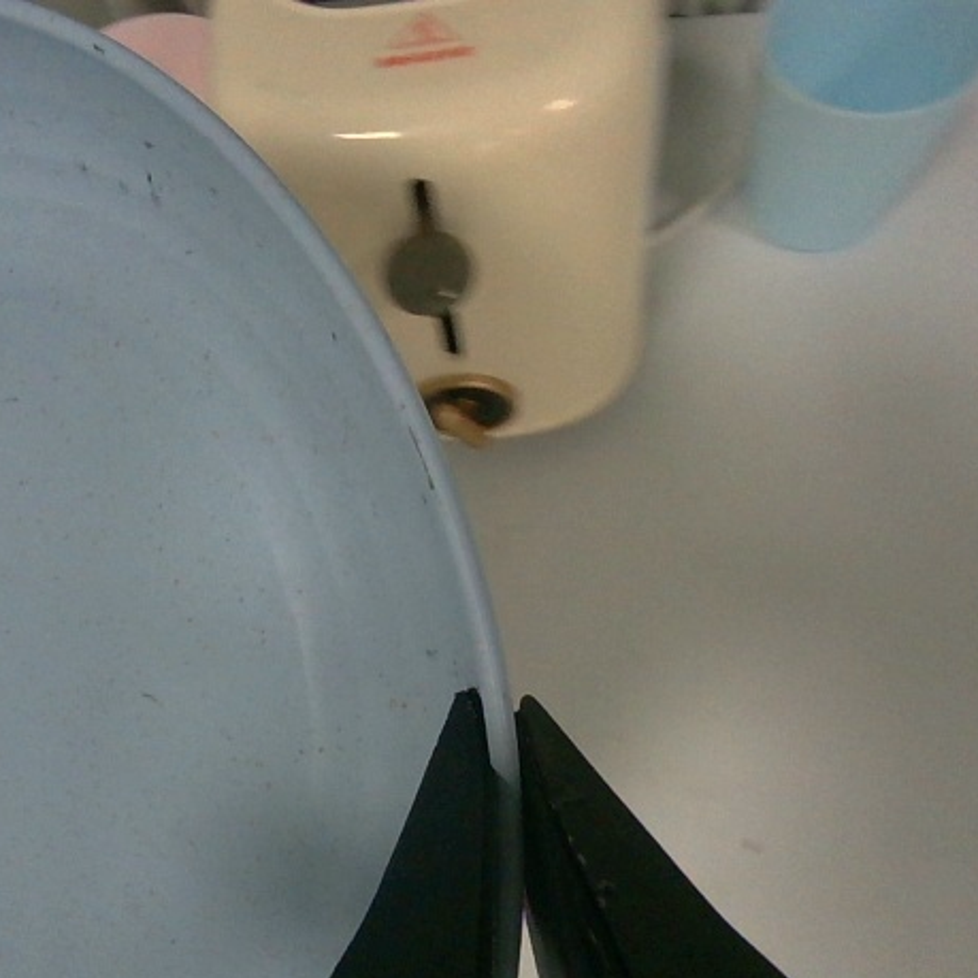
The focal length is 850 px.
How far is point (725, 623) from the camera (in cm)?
29.5
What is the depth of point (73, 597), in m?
0.134
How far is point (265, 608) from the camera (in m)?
0.122
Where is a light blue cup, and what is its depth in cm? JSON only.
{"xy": [819, 148], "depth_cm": 29.8}
